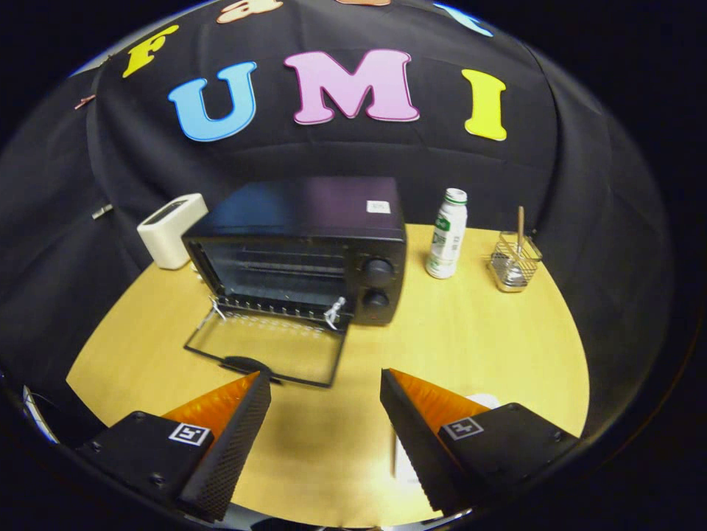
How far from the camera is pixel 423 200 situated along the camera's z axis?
2.425 ft

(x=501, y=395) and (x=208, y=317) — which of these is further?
(x=208, y=317)

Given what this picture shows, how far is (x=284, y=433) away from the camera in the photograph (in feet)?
0.815

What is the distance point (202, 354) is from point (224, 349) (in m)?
0.045

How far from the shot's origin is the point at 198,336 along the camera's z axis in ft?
1.255

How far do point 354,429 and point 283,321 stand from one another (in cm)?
24.7

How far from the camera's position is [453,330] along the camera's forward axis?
0.370m

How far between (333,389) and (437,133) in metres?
0.765

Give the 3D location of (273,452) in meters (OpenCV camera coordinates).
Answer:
(-0.100, 0.296, 0.220)

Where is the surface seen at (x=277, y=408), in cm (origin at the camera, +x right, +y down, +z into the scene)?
(-10.6, 24.2, 28.2)

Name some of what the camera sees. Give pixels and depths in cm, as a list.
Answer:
- table [473,346]: 33.7 cm

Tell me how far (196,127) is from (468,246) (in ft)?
3.021

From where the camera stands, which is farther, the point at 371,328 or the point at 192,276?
the point at 192,276

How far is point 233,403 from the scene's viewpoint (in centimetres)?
8.8

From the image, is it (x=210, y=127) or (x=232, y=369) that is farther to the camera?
(x=210, y=127)

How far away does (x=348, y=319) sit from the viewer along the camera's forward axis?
36.4 centimetres

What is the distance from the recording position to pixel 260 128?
0.581 meters

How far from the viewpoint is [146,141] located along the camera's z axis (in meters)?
0.502
